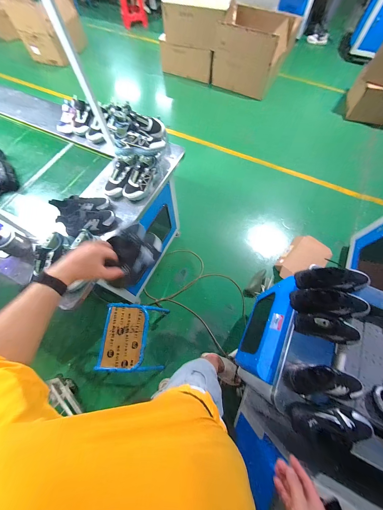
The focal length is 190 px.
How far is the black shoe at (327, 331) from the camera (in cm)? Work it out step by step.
Opposite edges: (294, 319), (360, 338)
Actual size across the view ≈ 25.3 cm
Size in the image = √((360 - 294)² + (338 - 319)²) = 69 px
Distance = focal length · actual size / size in the image = 190 · 25.3 / 69 = 69.7 cm
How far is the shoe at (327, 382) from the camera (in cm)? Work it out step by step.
Opposite edges: (281, 377), (362, 385)
Actual size across the view ≈ 27.7 cm
Size in the image = √((362 - 281)² + (385 - 377)²) = 81 px
Distance = focal length · actual size / size in the image = 190 · 27.7 / 81 = 65.0 cm
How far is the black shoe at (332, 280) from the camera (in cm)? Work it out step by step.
Opposite edges: (294, 276), (370, 282)
Actual size across the view ≈ 30.2 cm
Size in the image = √((370 - 294)² + (282 - 276)²) = 76 px
Distance = focal length · actual size / size in the image = 190 · 30.2 / 76 = 75.5 cm
